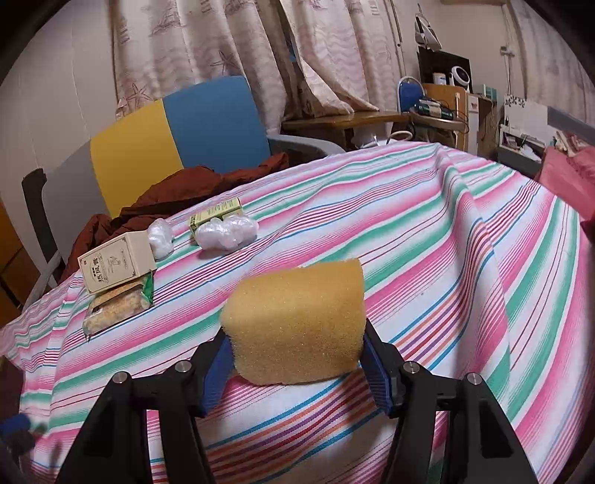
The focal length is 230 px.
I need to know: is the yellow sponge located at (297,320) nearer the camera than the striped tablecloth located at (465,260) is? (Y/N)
Y
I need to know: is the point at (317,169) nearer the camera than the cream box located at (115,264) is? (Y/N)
N
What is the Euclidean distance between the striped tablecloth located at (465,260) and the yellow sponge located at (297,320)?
15.7 cm
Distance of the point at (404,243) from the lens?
20.6 cm
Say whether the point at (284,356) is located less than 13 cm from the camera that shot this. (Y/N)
Y
